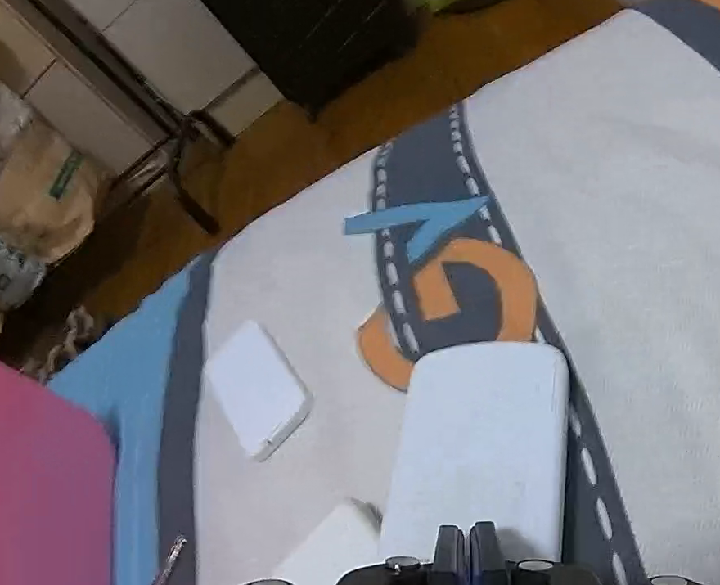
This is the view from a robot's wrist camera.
The depth of the surface at (374, 263) is 28.6 cm.
The surface at (359, 18) and the surface at (680, 542) sit about 141.5 cm from each other.
Looking through the camera, the surface at (718, 39) is about 24.2 cm away.
Going straight from the surface at (391, 198) to the surface at (560, 150) covers 9.1 cm.
Measured from the camera, the surface at (359, 18) is 135.1 cm away.
Of the surface at (680, 542) and the surface at (135, 108), the more distant from the viewpoint is the surface at (135, 108).
The surface at (374, 263) lies at a distance from the surface at (718, 39) of about 20.2 cm.
Measured from the camera, the surface at (560, 150) is 25.8 cm away.
